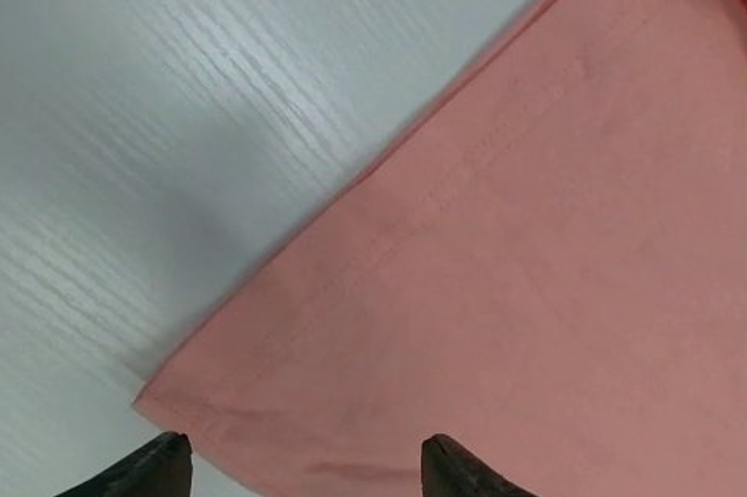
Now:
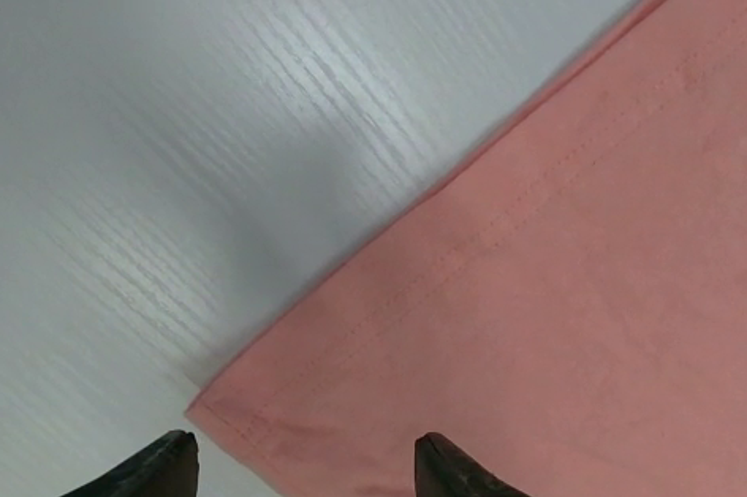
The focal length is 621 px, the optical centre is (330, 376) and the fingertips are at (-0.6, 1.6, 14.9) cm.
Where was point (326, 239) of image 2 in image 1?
[262, 227]
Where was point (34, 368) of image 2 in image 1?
out of view
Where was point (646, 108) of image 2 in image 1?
[552, 94]
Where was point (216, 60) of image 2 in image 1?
[140, 53]
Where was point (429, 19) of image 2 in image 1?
[350, 11]
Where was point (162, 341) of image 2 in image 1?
[103, 335]
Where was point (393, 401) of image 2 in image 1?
[336, 380]
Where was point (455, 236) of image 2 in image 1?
[384, 219]
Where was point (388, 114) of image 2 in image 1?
[314, 104]
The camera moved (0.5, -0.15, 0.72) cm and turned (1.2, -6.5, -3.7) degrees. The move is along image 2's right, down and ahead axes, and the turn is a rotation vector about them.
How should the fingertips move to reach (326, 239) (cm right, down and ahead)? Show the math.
In image 1: (262, 227)
Lens distortion: small
With the camera's turn undone = (262, 227) rotated by (-1.2, 6.5, 3.7) degrees = (342, 240)
Shift in x = 342 - 326 = 16 px
Pixels from centre = 342 - 330 = 12 px
Depth = (focal length × move right - pixels from centre × move ahead) / shift = (621 × 0.5 - 12 × 0.72) / 16 = (310.5 - 8.64) / 16 = 301.86 / 16 = 18.9 cm
Right of the camera = (x - centre x) × depth / focal length = (326 - 330) × 18.9 / 621 = -0.1 cm
Down from the camera = (y - centre y) × depth / focal length = (239 - 376) × 18.9 / 621 = -4.2 cm
Offset = (right, down, depth) - fingertips = (-0.1, -4.2, 18.9) - (-0.6, 1.6, 14.9) = (0.5, -5.8, 4.0) cm
Is that point where the fingertips would close? no
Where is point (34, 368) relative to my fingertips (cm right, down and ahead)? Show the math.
In image 1: out of view, so can't triangulate
Depth by eye ≈ 20.2 cm
Right of the camera = (x - centre x) × depth / focal length = (34 - 330) × 20.2 / 621 = -9.6 cm
Down from the camera = (y - centre y) × depth / focal length = (368 - 376) × 20.2 / 621 = -0.3 cm
Offset = (right, down, depth) - fingertips = (-9.6, -0.3, 20.2) - (-0.6, 1.6, 14.9) = (-9.0, -1.9, 5.3) cm
Is that point where the fingertips would close? no
